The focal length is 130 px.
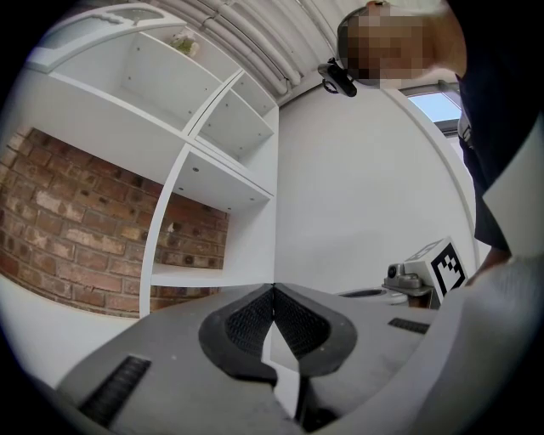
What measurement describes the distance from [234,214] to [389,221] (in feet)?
2.321

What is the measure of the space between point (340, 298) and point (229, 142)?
74.1cm

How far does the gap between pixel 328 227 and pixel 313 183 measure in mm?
314

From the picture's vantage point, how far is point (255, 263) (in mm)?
383

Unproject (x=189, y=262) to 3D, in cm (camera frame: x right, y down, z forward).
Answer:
(-34.3, 18.3, 46.2)

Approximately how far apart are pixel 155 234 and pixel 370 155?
3.164 ft

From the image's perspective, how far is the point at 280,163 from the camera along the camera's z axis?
1.065m

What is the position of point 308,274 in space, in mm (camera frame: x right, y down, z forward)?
(185, 301, 631)

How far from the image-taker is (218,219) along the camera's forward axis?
61.8 cm

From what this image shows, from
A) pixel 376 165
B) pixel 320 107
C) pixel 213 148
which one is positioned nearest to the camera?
pixel 213 148

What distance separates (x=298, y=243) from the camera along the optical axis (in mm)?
726

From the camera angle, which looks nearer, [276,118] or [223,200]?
[223,200]

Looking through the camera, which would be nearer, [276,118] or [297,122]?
[276,118]

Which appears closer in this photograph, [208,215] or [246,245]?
[246,245]

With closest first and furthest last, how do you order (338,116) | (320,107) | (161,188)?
(161,188) < (338,116) < (320,107)

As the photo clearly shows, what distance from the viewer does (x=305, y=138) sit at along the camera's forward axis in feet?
3.213

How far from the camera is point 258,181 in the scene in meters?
0.381

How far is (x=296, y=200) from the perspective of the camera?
837mm

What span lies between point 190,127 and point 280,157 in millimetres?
967

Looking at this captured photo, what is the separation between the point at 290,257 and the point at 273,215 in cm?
40.9

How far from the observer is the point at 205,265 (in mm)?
511

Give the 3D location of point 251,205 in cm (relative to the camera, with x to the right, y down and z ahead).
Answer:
(-8.0, -4.7, 46.7)

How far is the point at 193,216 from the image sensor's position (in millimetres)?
516
